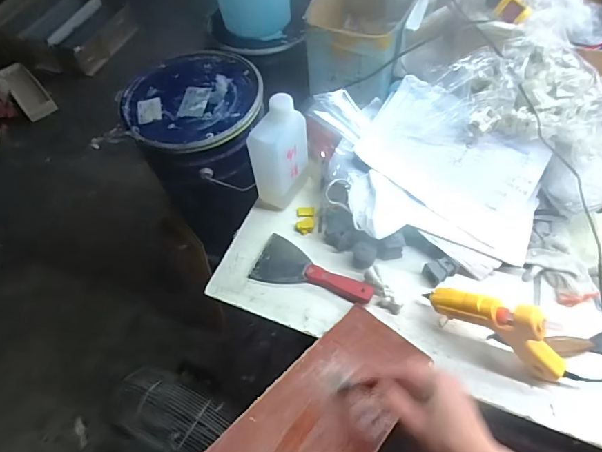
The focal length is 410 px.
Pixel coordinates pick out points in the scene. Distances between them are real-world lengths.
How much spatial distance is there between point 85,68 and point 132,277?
1364 mm

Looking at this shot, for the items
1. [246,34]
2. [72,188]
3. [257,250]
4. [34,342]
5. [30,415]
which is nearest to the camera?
[257,250]

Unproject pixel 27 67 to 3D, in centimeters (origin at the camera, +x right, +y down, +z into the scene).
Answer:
(-148.4, -86.1, 221.0)

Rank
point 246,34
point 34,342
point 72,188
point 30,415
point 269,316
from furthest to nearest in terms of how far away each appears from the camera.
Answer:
point 72,188 > point 34,342 > point 30,415 > point 246,34 > point 269,316

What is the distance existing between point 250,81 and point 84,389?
3.950 feet

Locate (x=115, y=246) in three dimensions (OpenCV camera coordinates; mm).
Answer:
(-798, 89, 1756)

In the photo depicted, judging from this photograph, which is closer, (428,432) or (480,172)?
(428,432)

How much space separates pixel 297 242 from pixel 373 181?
0.176 metres

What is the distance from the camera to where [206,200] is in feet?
3.262

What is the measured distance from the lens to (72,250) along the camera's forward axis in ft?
5.805

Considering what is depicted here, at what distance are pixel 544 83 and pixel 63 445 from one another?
1661 millimetres

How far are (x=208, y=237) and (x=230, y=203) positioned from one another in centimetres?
10.5

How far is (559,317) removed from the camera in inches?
26.42

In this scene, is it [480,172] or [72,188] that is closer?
[480,172]

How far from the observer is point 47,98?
220.4cm

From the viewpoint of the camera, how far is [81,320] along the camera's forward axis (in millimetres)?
1578

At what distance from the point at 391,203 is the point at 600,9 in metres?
0.609

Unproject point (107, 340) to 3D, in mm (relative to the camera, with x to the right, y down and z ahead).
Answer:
(-722, 427, 1519)

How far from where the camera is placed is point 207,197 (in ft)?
3.257

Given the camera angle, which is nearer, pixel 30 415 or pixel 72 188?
pixel 30 415

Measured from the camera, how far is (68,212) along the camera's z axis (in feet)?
6.123

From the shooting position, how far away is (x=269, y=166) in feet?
2.344

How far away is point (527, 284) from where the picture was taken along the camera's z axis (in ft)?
2.306
